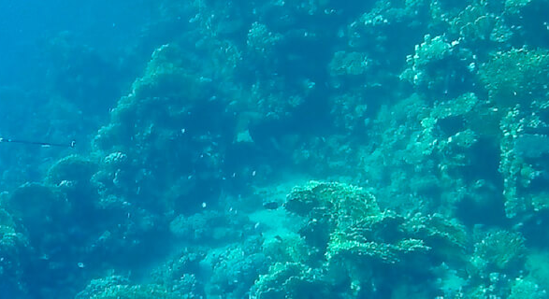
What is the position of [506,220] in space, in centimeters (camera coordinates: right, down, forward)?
(458, 137, 1308)

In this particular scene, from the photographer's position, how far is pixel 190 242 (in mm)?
16052

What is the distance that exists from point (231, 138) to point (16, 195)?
6421mm

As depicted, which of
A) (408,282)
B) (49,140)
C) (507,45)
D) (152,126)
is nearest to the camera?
(408,282)

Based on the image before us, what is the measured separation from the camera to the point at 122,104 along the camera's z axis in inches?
684

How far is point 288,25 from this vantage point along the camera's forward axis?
17.8 m

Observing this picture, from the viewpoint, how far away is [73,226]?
14.7 meters

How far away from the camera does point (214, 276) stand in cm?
1427

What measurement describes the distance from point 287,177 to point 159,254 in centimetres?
447

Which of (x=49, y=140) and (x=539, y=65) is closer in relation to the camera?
(x=539, y=65)

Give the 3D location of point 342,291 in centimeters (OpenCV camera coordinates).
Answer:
(110, 242, 1081)

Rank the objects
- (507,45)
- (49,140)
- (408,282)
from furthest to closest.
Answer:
(49,140)
(507,45)
(408,282)

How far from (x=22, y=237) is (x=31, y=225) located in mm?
841

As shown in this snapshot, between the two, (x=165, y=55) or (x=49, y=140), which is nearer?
(x=165, y=55)

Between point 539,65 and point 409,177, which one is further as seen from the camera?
point 409,177

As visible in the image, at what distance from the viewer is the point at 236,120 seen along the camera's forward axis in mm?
18167

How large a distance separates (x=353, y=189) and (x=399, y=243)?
64.1 inches

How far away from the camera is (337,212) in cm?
1145

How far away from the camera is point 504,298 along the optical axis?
35.8ft

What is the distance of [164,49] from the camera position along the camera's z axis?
18534mm

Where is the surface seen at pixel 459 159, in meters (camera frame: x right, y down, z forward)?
(3.74, 0.15, 13.10)

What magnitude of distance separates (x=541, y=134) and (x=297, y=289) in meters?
5.44

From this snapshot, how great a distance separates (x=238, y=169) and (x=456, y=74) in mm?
6670
